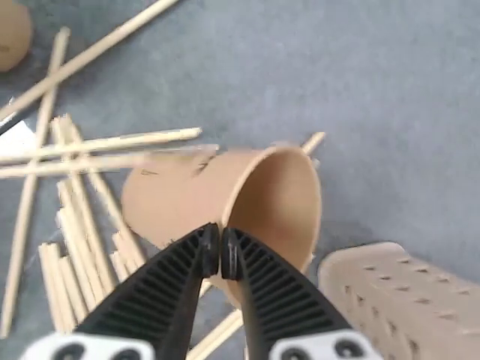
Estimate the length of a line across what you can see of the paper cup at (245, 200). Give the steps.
True span ≈ 12.3 cm
Edges: (126, 182), (320, 212)
Span in pixels = √((320 − 126)² + (212 − 182)²) = 196 px
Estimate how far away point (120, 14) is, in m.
0.213
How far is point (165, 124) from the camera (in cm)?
22.3
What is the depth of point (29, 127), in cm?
20.6
